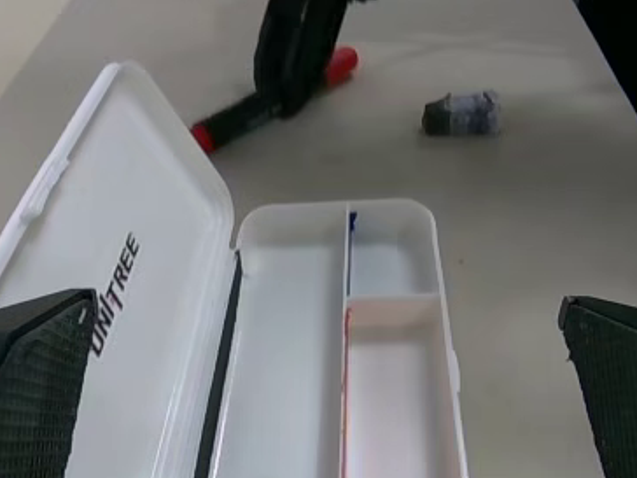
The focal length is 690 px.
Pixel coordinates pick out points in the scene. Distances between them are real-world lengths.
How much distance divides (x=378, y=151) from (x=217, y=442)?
0.190 meters

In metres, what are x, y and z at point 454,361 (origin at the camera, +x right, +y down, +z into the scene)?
(0.047, 0.043, 0.244)

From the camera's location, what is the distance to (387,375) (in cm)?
25.1

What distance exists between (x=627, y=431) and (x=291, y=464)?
0.157 m

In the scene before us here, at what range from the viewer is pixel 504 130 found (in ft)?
1.248

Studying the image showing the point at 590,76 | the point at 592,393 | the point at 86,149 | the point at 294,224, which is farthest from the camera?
the point at 590,76

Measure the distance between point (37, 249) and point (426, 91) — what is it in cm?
28.6

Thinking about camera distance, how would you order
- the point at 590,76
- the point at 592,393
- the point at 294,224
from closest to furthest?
1. the point at 592,393
2. the point at 294,224
3. the point at 590,76

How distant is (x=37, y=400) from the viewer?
77 mm

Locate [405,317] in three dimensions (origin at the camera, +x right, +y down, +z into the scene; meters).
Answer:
(0.033, 0.031, 0.269)

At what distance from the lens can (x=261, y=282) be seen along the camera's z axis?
295 mm

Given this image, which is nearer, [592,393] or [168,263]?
[592,393]

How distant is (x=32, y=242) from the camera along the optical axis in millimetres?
182

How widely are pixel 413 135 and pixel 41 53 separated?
1.014 feet

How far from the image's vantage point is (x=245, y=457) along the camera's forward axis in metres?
0.229

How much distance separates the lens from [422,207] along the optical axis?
31.3 centimetres

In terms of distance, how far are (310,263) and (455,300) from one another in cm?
6.4

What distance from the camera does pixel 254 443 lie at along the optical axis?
0.765 feet

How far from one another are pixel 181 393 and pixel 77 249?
69 millimetres

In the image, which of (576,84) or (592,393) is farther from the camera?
(576,84)

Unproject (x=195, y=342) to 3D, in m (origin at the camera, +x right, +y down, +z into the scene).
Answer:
(-0.047, 0.040, 0.260)

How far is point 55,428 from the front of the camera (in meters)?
0.082

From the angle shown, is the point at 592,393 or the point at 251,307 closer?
the point at 592,393
